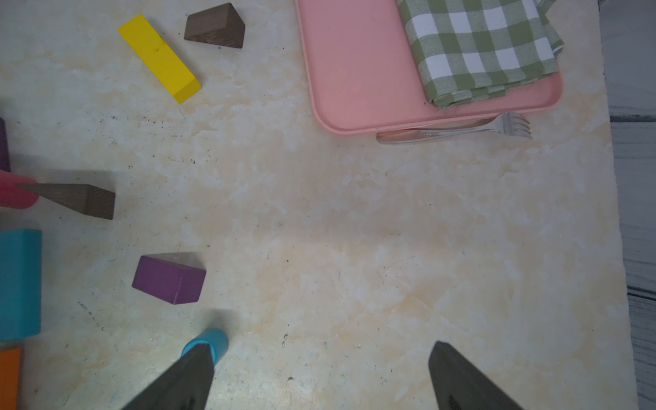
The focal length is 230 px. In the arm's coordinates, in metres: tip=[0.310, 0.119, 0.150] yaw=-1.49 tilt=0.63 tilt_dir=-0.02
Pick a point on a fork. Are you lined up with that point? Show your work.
Fork: pixel (511, 124)
Where the gripper would land if it went straight down: (314, 295)
Gap right in the image ≈ 0.223 m
Gap up in the image ≈ 0.180 m
Image right, in the arm's axes = (cos(yaw), sin(yaw)) = (cos(-1.49), sin(-1.49)) = (0.081, -0.997)
Image up, in the arm's axes = (-sin(yaw), cos(yaw)) = (0.997, 0.081)
Move = gap right · image right + gap up · image up = 0.223 · (0.081, -0.997) + 0.180 · (0.997, 0.081) = (0.198, -0.208) m
Goal = tip + move = (0.310, 0.119) + (0.198, -0.208) = (0.508, -0.089) m
Length of the move = √(0.198² + (-0.208)²) = 0.287 m
Lined up (within 0.02 m)? 0.287 ≥ 0.02, so no
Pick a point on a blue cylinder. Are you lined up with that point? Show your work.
Blue cylinder: pixel (206, 336)
Where the gripper would land if it went straight down: (314, 295)
Gap right in the image ≈ -0.096 m
Gap up in the image ≈ -0.030 m
Image right, in the arm's axes = (cos(yaw), sin(yaw)) = (cos(-1.49), sin(-1.49)) = (0.081, -0.997)
Image up, in the arm's axes = (-sin(yaw), cos(yaw)) = (0.997, 0.081)
Move = gap right · image right + gap up · image up = -0.096 · (0.081, -0.997) + (-0.030) · (0.997, 0.081) = (-0.038, 0.093) m
Goal = tip + move = (0.310, 0.119) + (-0.038, 0.093) = (0.272, 0.212) m
Length of the move = √((-0.038)² + 0.093²) = 0.100 m
Lined up (within 0.02 m)? 0.100 ≥ 0.02, so no
